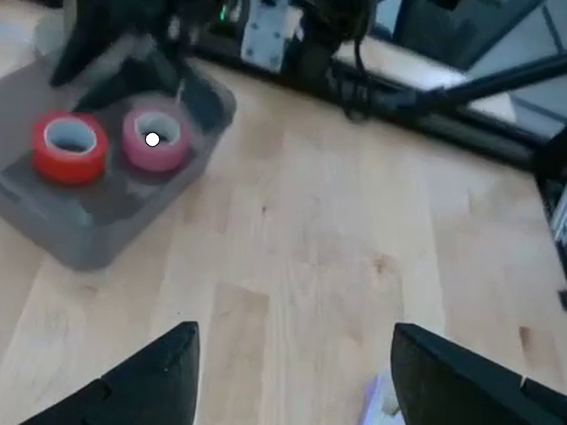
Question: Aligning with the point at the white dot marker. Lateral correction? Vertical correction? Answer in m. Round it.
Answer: left by 0.10, then up by 0.01

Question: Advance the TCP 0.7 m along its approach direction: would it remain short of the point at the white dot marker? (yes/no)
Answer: no

